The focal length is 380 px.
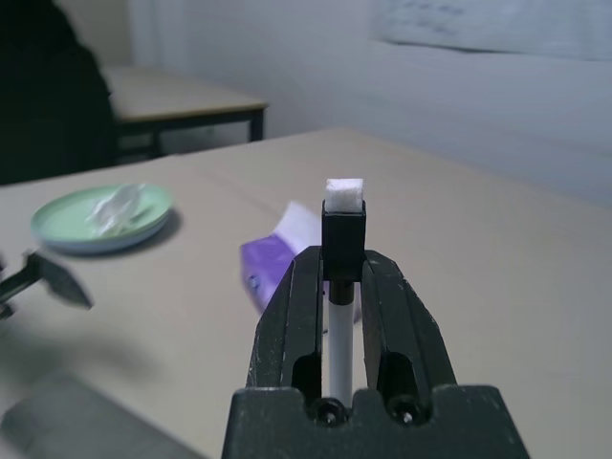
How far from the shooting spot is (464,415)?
60 mm

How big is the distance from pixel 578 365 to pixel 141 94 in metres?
1.586

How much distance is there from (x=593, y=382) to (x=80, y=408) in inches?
18.94

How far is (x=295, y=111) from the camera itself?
186.2cm

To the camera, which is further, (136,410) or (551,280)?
(551,280)

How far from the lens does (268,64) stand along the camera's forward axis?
1.883 m

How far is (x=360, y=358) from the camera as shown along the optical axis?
1.225ft

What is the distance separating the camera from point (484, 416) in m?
0.060

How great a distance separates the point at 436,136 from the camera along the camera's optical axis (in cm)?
138.0

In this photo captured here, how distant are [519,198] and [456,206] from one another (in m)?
0.180

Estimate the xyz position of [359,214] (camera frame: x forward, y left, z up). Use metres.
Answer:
(0.113, -0.018, 0.004)

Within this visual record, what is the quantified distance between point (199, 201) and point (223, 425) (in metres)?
0.443

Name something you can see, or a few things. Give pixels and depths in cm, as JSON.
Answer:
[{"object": "white pen", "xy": [340, 287], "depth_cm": 12.7}]

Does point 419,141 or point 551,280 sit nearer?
point 551,280

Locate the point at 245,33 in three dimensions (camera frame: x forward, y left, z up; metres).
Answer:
(1.925, 0.281, 0.998)

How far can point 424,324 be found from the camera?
8.9 cm

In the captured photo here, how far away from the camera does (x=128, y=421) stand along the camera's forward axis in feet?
0.930

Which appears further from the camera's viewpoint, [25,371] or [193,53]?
[193,53]
